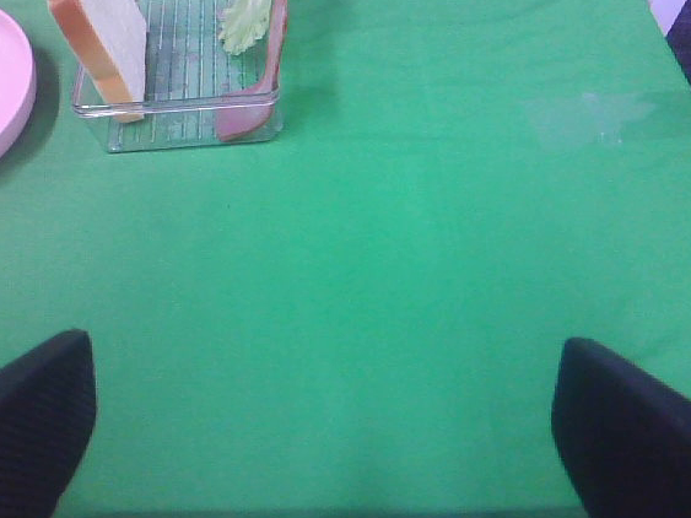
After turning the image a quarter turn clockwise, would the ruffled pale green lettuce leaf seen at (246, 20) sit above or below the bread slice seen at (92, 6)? below
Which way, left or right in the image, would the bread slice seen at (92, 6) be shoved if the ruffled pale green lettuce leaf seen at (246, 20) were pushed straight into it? left
